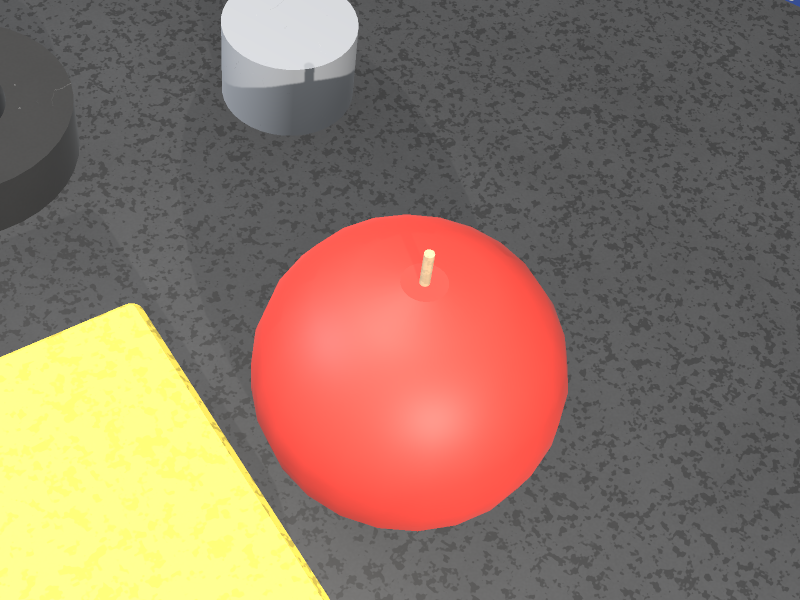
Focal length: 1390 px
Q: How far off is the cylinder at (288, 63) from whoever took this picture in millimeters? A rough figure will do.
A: 413
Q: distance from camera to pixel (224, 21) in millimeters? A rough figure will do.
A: 421
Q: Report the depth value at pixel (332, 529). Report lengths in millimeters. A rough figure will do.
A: 352
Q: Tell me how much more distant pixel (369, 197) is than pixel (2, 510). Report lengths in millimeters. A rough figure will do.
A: 109
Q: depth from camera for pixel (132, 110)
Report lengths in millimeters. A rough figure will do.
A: 434
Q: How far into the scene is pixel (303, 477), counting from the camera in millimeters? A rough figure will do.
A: 322
